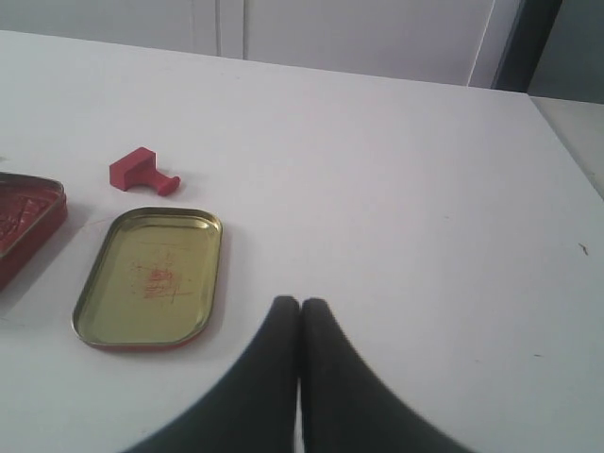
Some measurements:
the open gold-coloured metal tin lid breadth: 9.2 centimeters.
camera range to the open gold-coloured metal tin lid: 34.6 centimeters.
